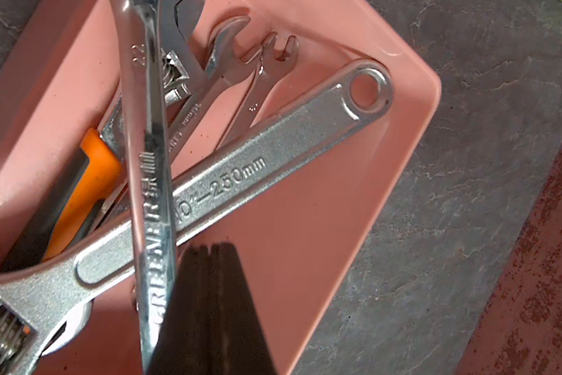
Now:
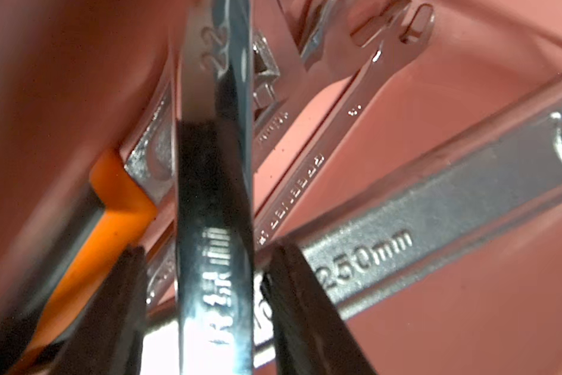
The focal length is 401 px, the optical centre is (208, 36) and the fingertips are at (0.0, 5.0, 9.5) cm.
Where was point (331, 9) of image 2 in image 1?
[220, 39]
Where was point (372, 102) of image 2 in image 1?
[266, 102]
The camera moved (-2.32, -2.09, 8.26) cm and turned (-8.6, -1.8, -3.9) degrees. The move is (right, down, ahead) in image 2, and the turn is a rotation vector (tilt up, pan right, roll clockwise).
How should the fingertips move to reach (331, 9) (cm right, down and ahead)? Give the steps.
Same point in image 1: (220, 39)
Lens distortion: small
Without the rotation = (220, 39) rotated by (8.6, 1.8, 3.9) degrees = (235, -20)
Shift in x = 235 - 331 = -96 px
Pixels from centre = 235 - 208 = 27 px
Depth = (focal length · move right - pixels from centre · move ahead) / shift = (401 · (-2.32) - 27 · 8.26) / (-96) = (-930.32 - 223.02) / (-96) = -1153.34 / (-96) = 12.0 cm
Right of the camera = (x - centre x) · depth / focal length = (331 - 208) · 12.0 / 401 = 3.7 cm
Down from the camera = (y - centre y) · depth / focal length = (9 - 36) · 12.0 / 401 = -0.8 cm
Offset = (right, down, depth) - fingertips = (3.7, -0.8, 12.0) - (0.0, 5.0, 9.5) = (3.7, -5.8, 2.5) cm
Would the fingertips close on that exact spot? no
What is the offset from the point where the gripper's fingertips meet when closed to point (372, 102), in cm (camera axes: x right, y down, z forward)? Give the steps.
Same point in image 1: (266, 102)
Lens distortion: small
Without the rotation = (266, 102) rotated by (8.6, 1.8, 3.9) degrees = (275, 46)
Shift in x = 275 - 372 = -97 px
Pixels from centre = 275 - 208 = 67 px
Depth = (focal length · move right - pixels from centre · move ahead) / shift = (401 · (-2.32) - 67 · 8.26) / (-97) = (-930.32 - 553.42) / (-97) = -1483.74 / (-97) = 15.3 cm
Right of the camera = (x - centre x) · depth / focal length = (372 - 208) · 15.3 / 401 = 6.3 cm
Down from the camera = (y - centre y) · depth / focal length = (102 - 36) · 15.3 / 401 = 2.5 cm
Offset = (right, down, depth) - fingertips = (6.3, 2.5, 15.3) - (0.0, 5.0, 9.5) = (6.3, -2.5, 5.8) cm
Would the fingertips close on that exact spot? no
